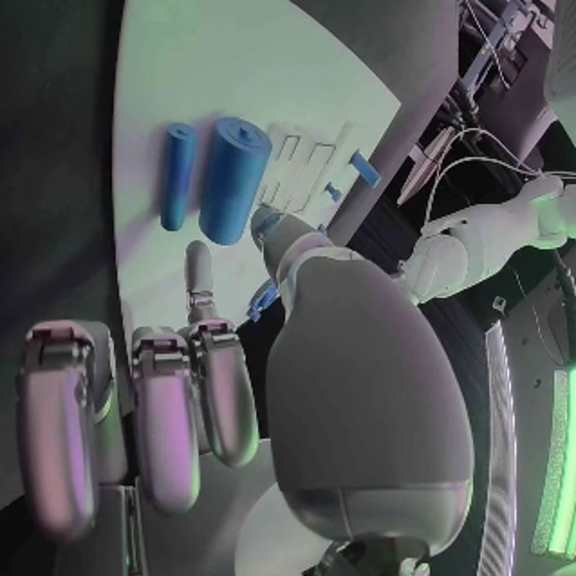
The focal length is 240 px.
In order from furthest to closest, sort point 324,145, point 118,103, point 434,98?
point 434,98
point 324,145
point 118,103

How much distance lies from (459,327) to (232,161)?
2738mm

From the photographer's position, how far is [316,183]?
10.32 inches

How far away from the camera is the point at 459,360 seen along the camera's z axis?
6.133ft

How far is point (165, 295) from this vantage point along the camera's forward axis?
19.0 centimetres

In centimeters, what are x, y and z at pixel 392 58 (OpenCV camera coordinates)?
(12.3, -20.6, 21.7)

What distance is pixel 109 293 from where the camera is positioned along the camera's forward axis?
0.453ft

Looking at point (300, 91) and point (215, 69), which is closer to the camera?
point (215, 69)

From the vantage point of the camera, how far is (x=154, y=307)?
18.8 centimetres

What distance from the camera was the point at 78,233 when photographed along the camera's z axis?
9.5 centimetres

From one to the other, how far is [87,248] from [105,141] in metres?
0.052

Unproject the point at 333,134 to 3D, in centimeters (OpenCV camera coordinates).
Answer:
(4.8, -12.5, 22.8)

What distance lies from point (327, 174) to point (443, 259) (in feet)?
0.770

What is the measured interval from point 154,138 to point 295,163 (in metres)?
0.115

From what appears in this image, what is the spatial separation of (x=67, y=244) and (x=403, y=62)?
36.6 centimetres

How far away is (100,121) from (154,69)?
0.096 ft

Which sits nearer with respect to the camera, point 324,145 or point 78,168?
point 78,168

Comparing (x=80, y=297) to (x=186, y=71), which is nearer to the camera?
(x=186, y=71)

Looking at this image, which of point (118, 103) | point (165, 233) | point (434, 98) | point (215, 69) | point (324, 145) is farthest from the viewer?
point (434, 98)

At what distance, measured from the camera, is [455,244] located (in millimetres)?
355

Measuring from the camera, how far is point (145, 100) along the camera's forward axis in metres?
0.081

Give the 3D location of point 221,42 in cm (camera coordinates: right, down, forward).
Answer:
(-2.8, -9.4, 9.0)

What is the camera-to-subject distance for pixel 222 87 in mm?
108
